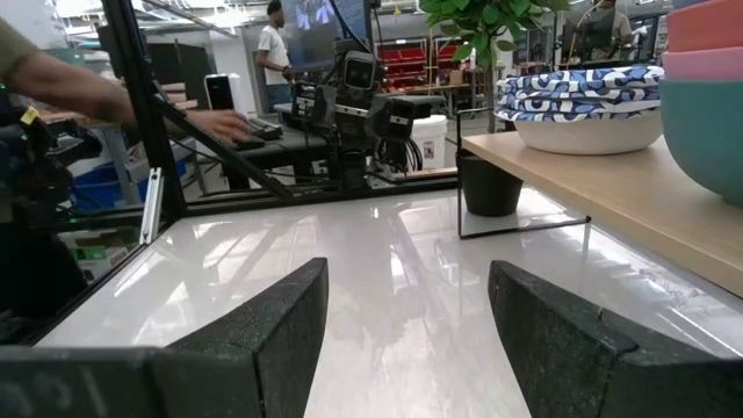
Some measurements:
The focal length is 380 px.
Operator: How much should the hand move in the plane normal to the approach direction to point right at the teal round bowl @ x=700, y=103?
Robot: right 168 millimetres, then up 39 millimetres
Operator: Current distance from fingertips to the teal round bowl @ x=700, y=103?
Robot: 207 millimetres
